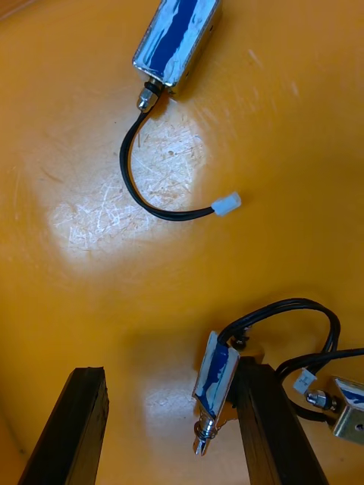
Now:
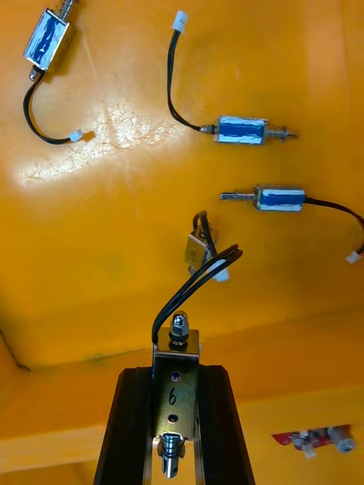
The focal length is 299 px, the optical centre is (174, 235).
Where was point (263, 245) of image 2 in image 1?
out of view
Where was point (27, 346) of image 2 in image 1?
out of view
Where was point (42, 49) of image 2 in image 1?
[169, 47]
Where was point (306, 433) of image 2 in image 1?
out of view
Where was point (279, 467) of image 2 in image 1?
out of view
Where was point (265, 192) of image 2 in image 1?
out of view
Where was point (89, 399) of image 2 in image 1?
out of view
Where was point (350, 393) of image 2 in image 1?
out of view
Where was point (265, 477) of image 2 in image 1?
out of view
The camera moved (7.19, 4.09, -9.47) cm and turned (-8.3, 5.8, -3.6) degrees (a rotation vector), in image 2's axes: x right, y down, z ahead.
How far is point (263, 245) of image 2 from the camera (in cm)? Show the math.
Same point in image 1: out of view, so can't triangulate
Depth ~ 21.9 cm
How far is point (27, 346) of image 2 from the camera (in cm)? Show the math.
Same point in image 1: out of view, so can't triangulate
Depth ~ 26.4 cm
